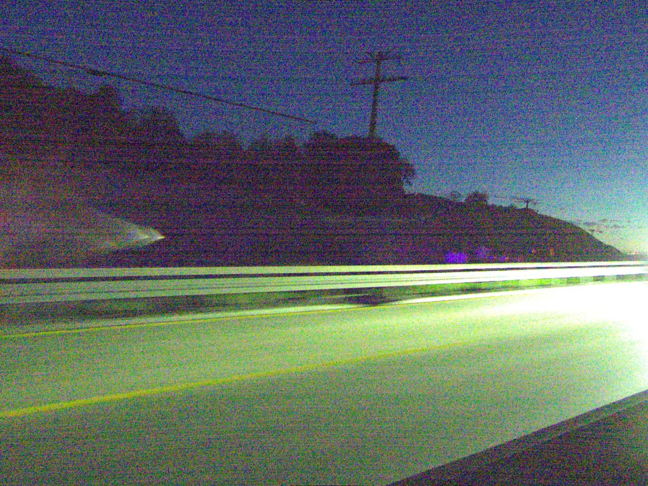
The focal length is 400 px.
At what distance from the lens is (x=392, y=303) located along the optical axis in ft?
33.1

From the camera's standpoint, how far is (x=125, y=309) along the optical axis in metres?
8.21

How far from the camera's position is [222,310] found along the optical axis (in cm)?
814

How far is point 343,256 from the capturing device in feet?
233

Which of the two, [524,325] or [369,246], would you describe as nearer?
[524,325]

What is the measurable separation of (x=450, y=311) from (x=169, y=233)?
2144 inches

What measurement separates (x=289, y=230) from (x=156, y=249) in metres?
25.5

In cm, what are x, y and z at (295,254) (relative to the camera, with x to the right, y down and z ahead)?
(-463, 188, 6571)

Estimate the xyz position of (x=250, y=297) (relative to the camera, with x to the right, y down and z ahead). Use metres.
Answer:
(-1.78, 1.27, 9.73)

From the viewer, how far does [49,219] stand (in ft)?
165

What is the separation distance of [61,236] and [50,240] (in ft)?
4.61

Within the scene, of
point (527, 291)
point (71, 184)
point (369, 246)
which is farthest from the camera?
point (369, 246)

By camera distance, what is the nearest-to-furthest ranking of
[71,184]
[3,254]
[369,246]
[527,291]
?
[527,291]
[3,254]
[71,184]
[369,246]

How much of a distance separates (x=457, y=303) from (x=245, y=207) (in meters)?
71.2

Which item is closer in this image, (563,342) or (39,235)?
(563,342)

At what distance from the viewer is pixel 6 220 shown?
47.0m

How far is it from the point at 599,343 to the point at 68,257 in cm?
5112

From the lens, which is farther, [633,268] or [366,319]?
[633,268]

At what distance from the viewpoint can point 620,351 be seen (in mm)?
5764

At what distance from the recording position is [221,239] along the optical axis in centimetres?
6066

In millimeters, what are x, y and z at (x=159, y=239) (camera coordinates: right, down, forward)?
(-22173, -412, 54154)

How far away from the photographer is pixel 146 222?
58.3 meters

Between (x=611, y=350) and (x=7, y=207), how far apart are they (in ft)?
198
